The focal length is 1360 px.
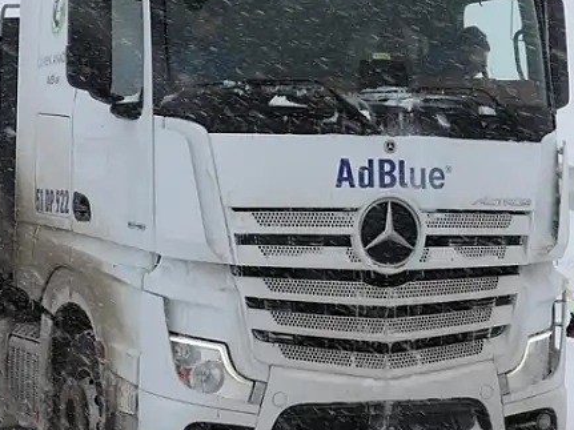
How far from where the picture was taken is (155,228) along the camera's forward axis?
258 inches

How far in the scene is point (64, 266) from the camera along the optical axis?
7.60 meters

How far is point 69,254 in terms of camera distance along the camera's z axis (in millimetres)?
7530

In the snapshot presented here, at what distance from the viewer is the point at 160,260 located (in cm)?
655

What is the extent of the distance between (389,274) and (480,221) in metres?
0.59

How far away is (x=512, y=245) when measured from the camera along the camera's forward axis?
22.8 ft

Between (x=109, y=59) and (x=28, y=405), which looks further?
(x=28, y=405)

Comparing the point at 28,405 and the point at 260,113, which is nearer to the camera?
the point at 260,113

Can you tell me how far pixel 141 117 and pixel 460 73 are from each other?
1673 mm

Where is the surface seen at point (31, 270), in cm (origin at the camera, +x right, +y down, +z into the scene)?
(-156, 34, 822)

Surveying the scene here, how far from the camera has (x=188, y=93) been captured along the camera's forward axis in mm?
6505

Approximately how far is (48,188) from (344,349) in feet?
7.66

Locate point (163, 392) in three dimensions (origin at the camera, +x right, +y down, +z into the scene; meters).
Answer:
(-0.59, 0.85, 6.50)

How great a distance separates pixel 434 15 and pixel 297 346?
6.25 ft

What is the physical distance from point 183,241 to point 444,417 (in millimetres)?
1643

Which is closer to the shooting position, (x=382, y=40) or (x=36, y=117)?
(x=382, y=40)

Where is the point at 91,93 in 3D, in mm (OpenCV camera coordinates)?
(-990, -613, 6833)

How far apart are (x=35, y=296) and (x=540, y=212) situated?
3.05 meters

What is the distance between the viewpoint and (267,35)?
673 cm

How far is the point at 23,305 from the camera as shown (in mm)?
8747

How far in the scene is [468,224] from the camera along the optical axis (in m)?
6.75
